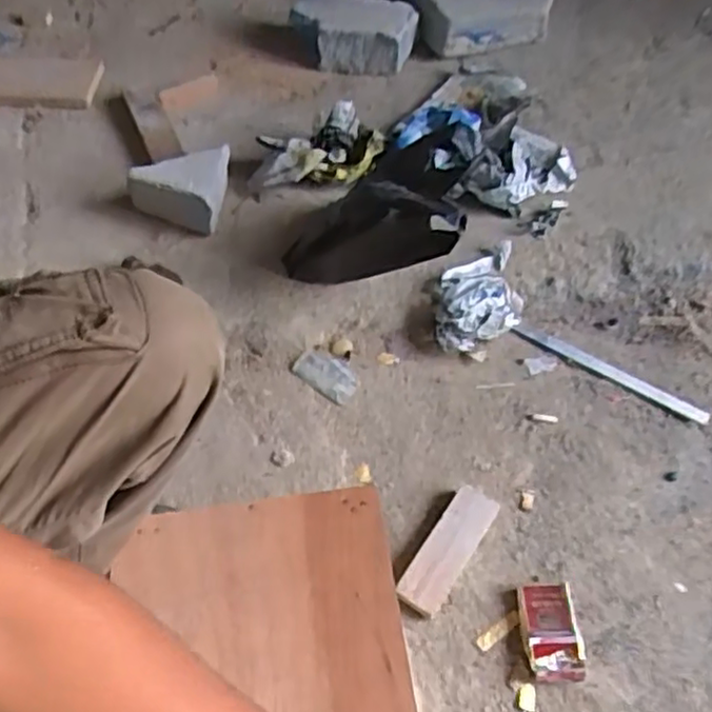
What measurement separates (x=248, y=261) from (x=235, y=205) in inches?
4.94

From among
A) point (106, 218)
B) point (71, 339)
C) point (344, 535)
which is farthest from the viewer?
point (106, 218)

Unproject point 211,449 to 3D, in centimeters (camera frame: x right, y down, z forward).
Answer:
(-17.6, 11.3, 84.5)

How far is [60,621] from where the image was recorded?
0.983ft

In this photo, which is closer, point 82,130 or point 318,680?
point 318,680

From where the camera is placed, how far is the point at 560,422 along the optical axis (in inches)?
35.49

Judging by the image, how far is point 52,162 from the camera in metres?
1.11

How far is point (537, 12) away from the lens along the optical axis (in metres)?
1.32

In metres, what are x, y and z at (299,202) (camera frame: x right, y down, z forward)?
(-0.086, -0.229, 1.075)

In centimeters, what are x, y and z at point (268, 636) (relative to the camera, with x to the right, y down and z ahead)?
(-6.6, 21.1, 52.0)

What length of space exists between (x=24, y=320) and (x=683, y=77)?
1.28 metres

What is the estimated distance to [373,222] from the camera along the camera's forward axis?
2.779 feet

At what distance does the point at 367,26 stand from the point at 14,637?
3.725 feet

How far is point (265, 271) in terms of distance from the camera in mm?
967

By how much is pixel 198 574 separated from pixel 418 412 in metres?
0.43

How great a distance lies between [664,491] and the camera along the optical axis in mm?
854

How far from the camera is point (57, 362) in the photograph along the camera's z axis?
377 mm

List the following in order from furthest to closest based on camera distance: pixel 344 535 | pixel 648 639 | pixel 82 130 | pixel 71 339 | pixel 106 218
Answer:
1. pixel 82 130
2. pixel 106 218
3. pixel 648 639
4. pixel 344 535
5. pixel 71 339

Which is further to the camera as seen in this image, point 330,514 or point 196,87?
point 196,87

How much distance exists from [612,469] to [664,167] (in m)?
0.54

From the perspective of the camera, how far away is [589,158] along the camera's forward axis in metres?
1.16

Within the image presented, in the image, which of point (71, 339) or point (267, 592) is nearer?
point (71, 339)

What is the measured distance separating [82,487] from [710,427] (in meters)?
0.79
